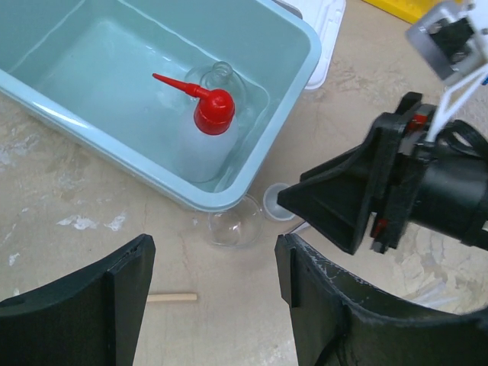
Of the two upright gridlines in a rule-of-thirds overlay, which one, left or right, is more distant from the teal tub at pixel [69, 53]? -> Right
Pushing the teal tub at pixel [69, 53] leftward: does that bring it nearer the image centre? -> No
